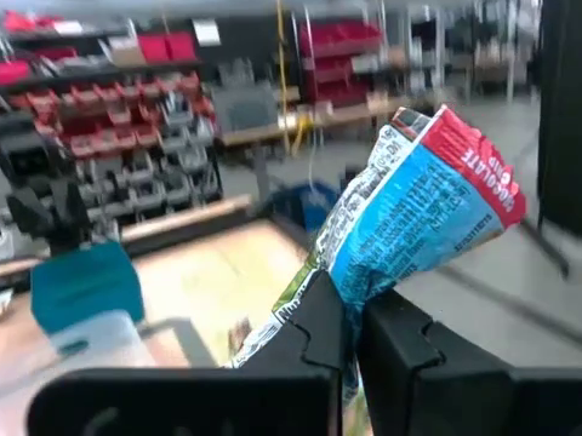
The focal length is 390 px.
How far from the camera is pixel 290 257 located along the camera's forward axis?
657 mm

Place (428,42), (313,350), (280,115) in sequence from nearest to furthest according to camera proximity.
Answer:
(313,350) → (280,115) → (428,42)

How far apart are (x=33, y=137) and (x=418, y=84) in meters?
4.81

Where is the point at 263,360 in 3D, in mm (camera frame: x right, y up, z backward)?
(-4, -22, -60)

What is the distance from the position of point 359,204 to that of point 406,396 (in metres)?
0.04

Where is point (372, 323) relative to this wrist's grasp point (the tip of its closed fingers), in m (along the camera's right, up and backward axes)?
(0.002, -0.002, 0.029)

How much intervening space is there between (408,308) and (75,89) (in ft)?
8.26

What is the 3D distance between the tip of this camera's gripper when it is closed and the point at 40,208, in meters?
0.50

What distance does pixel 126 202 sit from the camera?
7.785ft

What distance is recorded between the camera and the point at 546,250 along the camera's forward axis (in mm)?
2127

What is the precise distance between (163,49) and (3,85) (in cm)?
88.1

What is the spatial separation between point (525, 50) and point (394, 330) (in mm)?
6080

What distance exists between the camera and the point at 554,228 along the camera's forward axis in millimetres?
2322

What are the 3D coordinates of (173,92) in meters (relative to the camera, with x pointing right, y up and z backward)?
(-0.670, 0.720, -2.289)

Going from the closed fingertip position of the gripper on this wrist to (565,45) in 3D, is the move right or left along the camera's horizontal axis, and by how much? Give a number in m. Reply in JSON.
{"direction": "right", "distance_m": 1.368}

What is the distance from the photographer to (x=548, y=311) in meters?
1.67

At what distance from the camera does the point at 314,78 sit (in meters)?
4.71

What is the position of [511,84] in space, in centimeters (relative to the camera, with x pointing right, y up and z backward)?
(285.0, 173.4, -495.4)

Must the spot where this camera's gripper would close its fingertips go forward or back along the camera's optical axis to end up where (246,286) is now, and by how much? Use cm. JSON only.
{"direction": "forward", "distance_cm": 48.2}

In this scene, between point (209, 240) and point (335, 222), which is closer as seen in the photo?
point (335, 222)

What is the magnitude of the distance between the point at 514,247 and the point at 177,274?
2.15 meters

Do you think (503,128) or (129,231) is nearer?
(129,231)

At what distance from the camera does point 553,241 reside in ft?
7.25

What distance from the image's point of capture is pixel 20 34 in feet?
12.58

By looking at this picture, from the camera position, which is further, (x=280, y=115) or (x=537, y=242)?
(x=280, y=115)

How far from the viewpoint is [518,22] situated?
4.79m

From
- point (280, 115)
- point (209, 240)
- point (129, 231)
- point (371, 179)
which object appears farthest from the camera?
point (280, 115)
